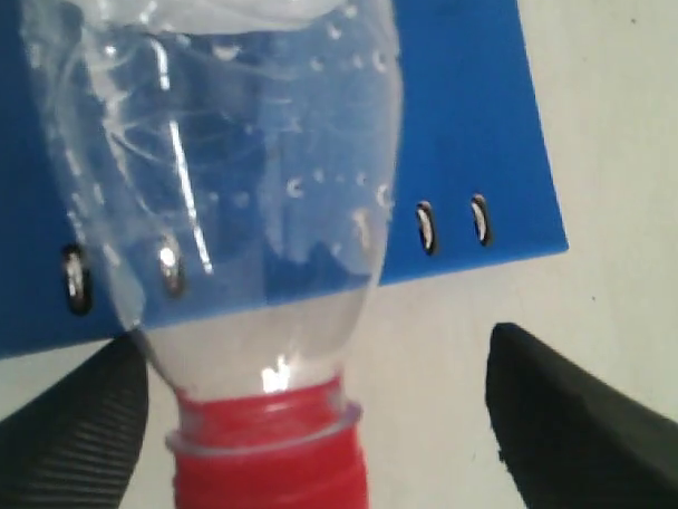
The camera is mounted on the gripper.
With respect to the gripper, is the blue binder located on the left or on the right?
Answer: Compared with the jaws, the blue binder is off to the right.
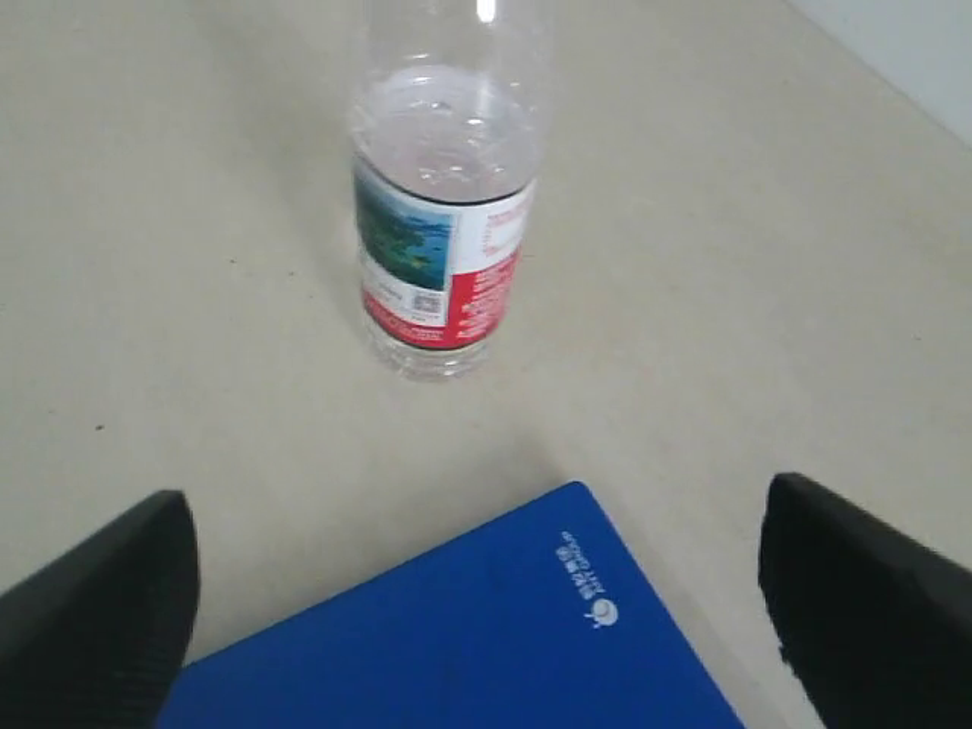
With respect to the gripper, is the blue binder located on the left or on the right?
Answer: Compared with the jaws, the blue binder is off to the right.
